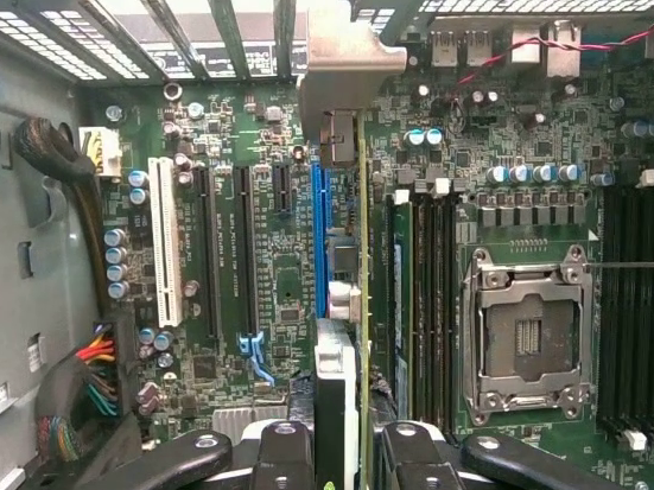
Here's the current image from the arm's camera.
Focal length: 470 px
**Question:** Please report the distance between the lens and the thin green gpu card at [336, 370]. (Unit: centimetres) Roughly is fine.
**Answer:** 13 centimetres

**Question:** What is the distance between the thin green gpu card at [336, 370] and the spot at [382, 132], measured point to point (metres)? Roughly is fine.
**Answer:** 0.16 metres

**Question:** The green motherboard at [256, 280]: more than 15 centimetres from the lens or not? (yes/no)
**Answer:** yes

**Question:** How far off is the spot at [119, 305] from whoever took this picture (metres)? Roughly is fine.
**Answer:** 0.24 metres

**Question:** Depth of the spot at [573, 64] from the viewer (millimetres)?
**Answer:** 227 millimetres

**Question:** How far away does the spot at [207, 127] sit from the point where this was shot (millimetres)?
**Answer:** 242 millimetres

